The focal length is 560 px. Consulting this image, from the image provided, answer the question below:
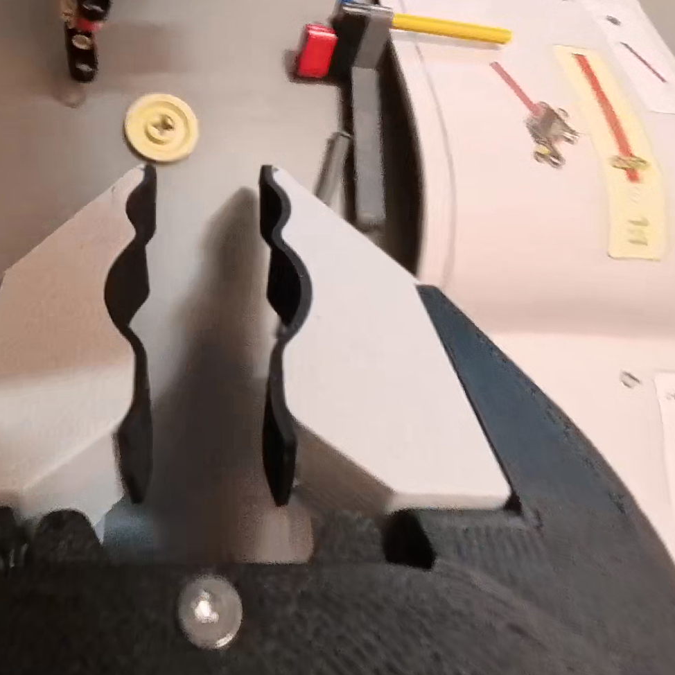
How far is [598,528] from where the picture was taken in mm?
73

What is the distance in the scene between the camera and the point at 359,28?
0.154 meters

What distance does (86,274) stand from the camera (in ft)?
0.285

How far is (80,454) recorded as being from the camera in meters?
0.065

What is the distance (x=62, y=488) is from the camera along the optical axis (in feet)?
0.213

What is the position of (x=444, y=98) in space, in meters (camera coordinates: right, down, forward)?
(0.029, -0.070, 0.160)

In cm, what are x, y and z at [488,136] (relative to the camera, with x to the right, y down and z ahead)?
(4.0, -5.8, 16.1)

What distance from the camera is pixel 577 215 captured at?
17.0 cm

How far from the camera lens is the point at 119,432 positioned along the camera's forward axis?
0.069 metres

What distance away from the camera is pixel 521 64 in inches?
6.96

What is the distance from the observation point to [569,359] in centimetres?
18.7
